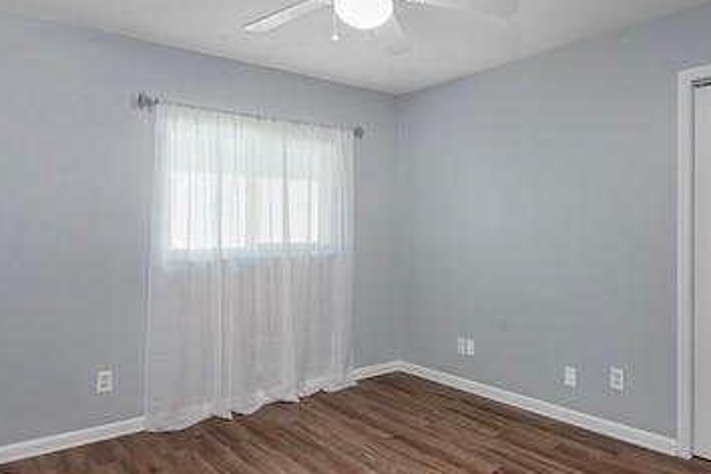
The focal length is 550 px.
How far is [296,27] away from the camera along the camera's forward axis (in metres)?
3.35

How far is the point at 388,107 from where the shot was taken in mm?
4896

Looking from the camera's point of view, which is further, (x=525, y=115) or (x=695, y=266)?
(x=525, y=115)

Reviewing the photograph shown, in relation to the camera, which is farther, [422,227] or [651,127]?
[422,227]

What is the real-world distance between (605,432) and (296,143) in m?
2.96

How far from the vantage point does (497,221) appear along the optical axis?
13.2ft

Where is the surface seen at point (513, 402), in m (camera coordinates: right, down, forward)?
(1.16, 1.21, 3.85)

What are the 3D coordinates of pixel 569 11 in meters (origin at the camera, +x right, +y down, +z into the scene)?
(1.19, -1.24, 2.98)

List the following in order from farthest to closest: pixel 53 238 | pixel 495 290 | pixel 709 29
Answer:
pixel 495 290, pixel 53 238, pixel 709 29

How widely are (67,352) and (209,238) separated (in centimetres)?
109

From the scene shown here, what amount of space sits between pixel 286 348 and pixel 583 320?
84.9 inches

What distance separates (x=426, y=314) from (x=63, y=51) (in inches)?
124

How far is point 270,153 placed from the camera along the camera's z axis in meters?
4.15

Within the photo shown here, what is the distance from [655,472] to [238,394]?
2704mm

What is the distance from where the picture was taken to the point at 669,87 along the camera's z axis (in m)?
2.98

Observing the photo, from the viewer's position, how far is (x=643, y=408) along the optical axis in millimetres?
3047

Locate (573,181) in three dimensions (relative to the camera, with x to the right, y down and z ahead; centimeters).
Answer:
(143, -36, 348)

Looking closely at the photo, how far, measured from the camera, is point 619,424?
3166mm

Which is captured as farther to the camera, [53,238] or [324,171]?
[324,171]

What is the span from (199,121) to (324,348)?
1.93 metres

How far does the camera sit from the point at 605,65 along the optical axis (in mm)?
3296

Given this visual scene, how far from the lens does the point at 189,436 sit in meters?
3.49

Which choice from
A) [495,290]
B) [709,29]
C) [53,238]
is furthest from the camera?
[495,290]
